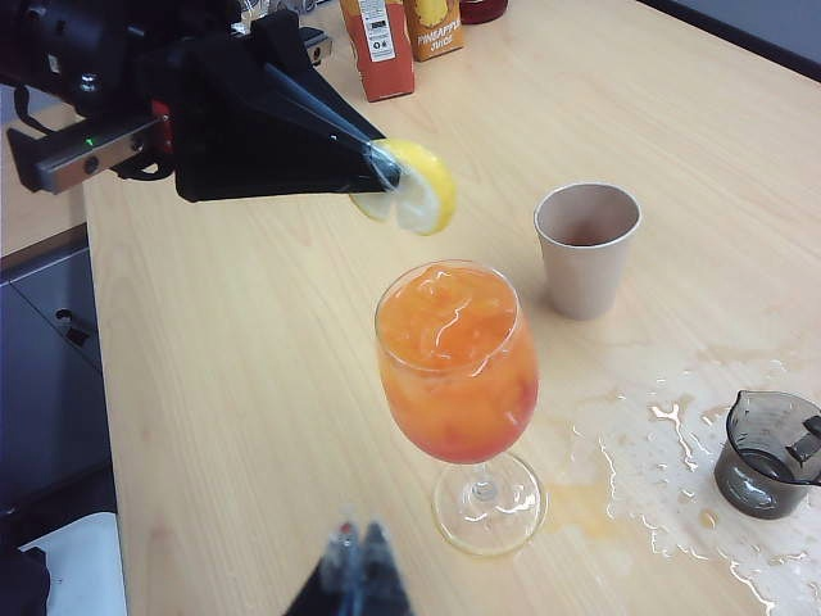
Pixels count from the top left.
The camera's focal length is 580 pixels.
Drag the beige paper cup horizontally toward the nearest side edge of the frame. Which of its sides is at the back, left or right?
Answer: Left.
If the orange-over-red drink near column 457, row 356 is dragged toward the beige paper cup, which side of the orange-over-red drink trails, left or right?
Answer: Left.
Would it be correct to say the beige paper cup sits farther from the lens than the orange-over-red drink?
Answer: Yes.
